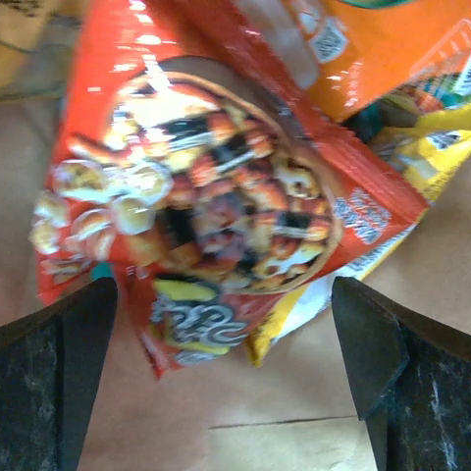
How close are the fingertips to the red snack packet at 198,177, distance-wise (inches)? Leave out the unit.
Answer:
2.4
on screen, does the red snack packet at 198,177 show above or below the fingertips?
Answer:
above
